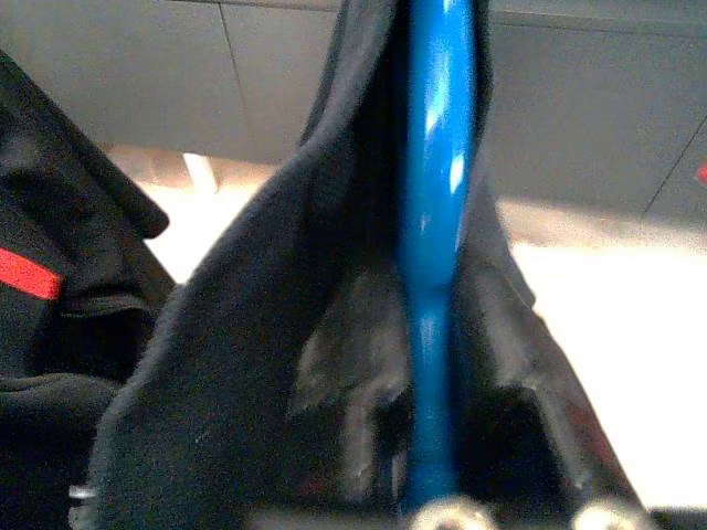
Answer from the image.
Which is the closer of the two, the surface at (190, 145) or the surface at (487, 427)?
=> The surface at (487, 427)
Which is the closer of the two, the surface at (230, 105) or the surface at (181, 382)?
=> The surface at (181, 382)
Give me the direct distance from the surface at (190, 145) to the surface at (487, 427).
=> Roughly 100.9 cm
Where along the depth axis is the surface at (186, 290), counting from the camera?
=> Roughly 6.3 cm
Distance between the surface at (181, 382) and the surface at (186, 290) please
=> Roughly 1.3 cm
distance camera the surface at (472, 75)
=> Roughly 7.4 cm
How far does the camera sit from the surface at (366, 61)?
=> Roughly 7.5 cm
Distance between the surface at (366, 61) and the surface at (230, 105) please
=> Roughly 86.7 cm
